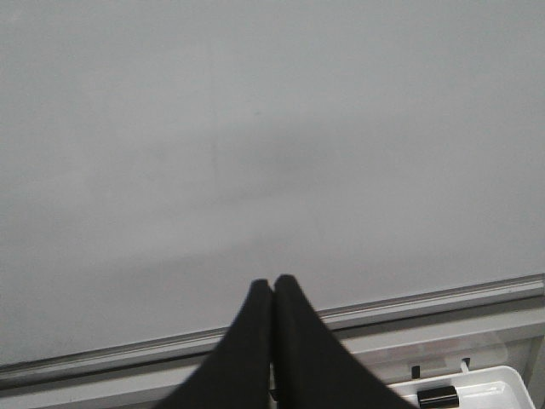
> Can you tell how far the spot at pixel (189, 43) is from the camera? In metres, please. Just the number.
0.170
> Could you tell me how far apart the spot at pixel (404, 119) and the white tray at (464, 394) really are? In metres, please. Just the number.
0.274
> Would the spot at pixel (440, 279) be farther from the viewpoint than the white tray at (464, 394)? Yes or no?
no
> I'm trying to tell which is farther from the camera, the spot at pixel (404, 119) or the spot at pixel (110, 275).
spot at pixel (110, 275)
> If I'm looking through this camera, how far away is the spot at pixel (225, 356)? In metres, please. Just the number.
0.076
